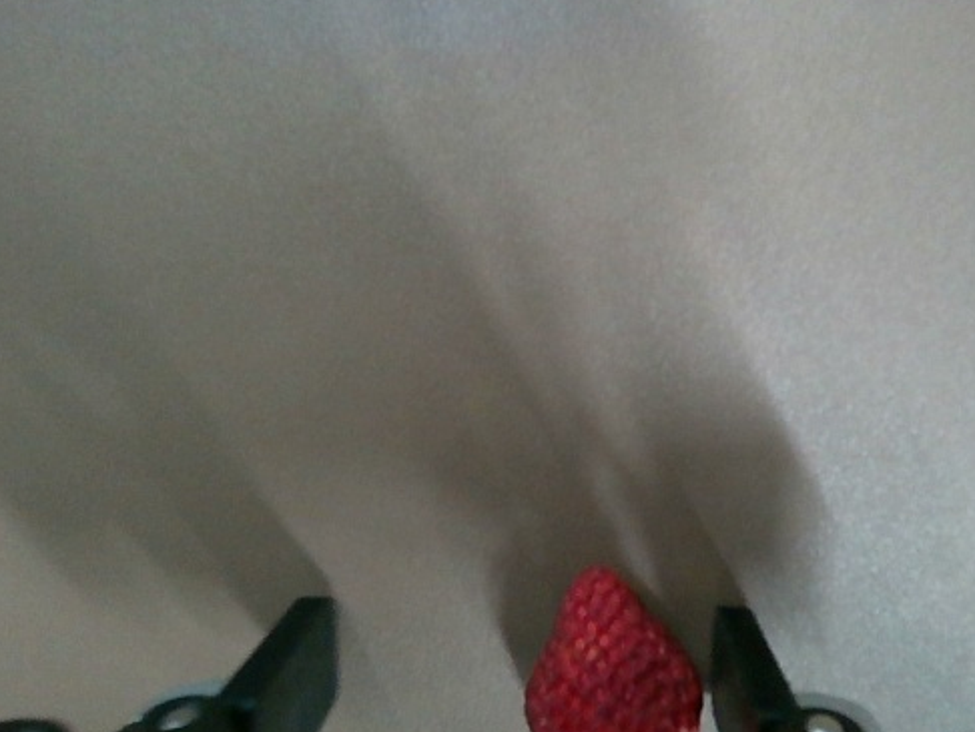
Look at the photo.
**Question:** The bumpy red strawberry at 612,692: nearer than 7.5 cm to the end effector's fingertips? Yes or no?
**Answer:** yes

